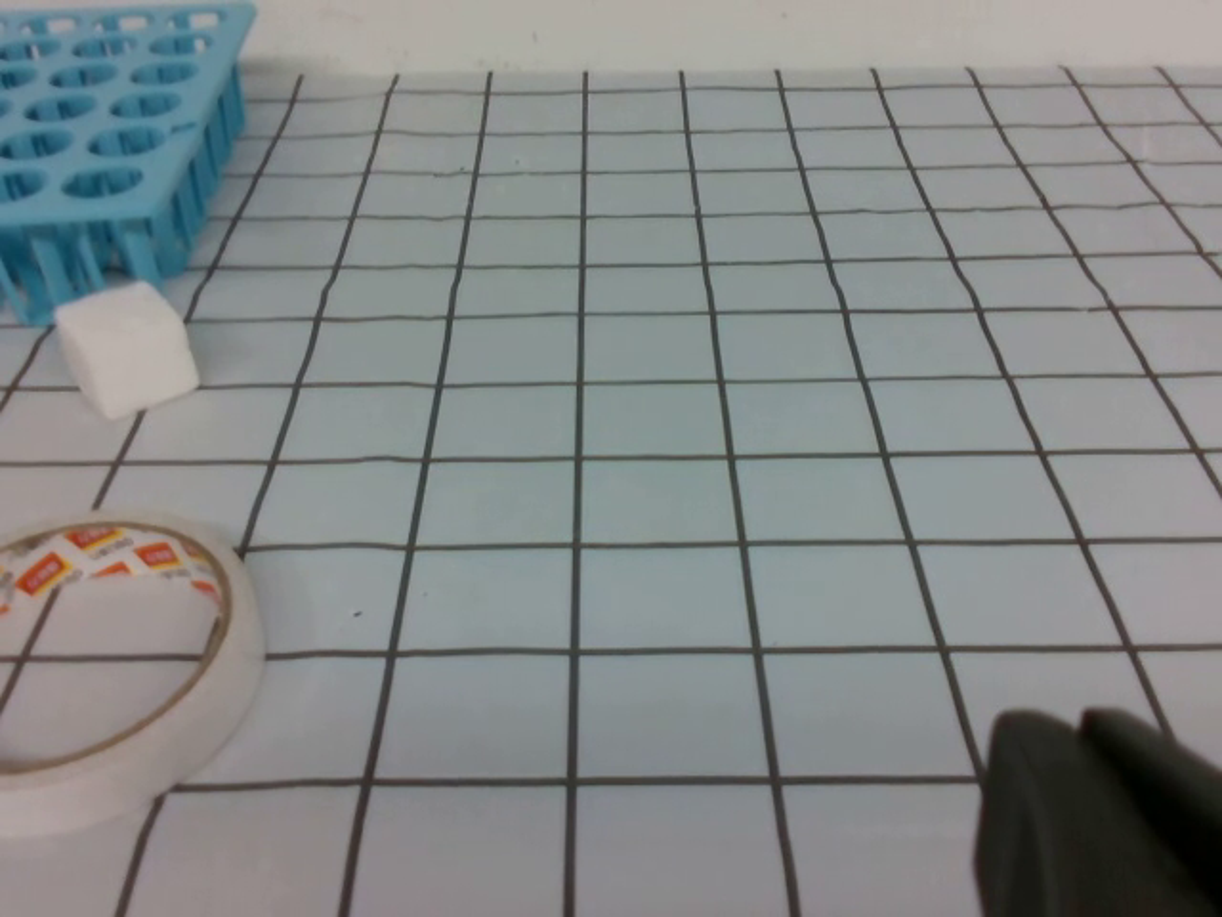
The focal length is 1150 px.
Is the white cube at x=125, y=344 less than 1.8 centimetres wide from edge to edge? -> No.
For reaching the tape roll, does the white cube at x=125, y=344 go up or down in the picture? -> Down.
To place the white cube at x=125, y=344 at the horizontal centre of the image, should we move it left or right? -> Right.
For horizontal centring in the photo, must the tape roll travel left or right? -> Right.
